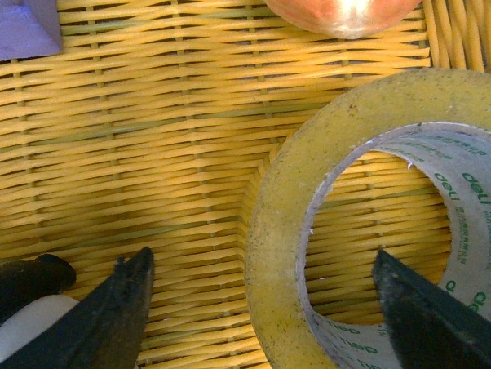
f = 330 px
How far is the tape laterally from where the fingertips are? Roughly is fine. Reply in plain English. Answer: Relative to the jaws, the side-to-side position of the tape is 0.04 meters right.
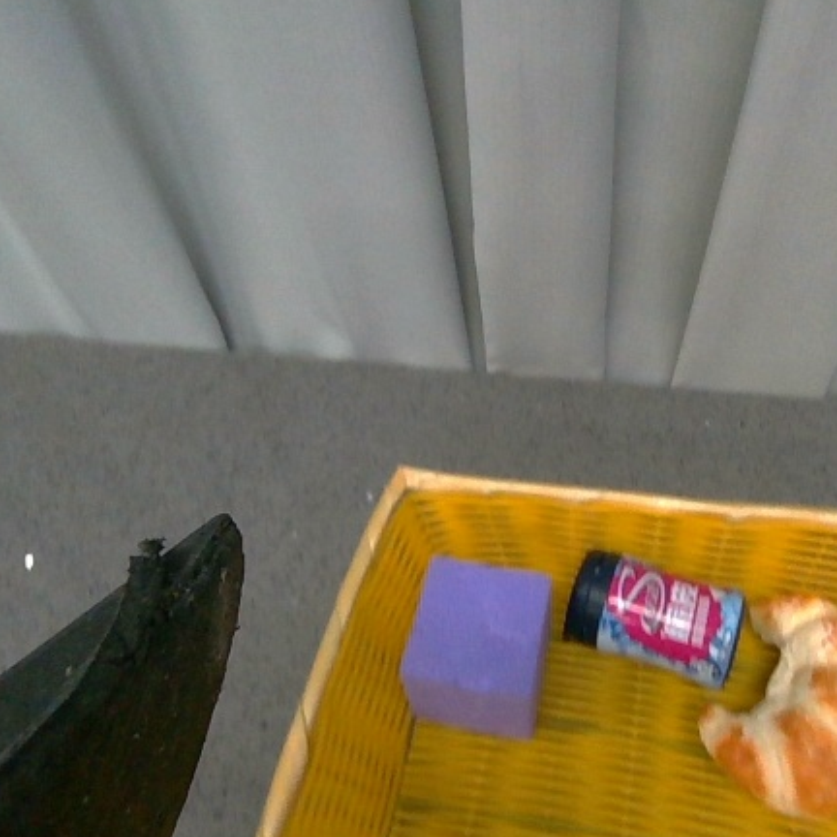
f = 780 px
How far is the yellow tray-like basket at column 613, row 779 laterally from where the fingertips are? Roughly is fine. Reply in plain English. Answer: Relative to the jaws, the side-to-side position of the yellow tray-like basket is 0.05 meters right.
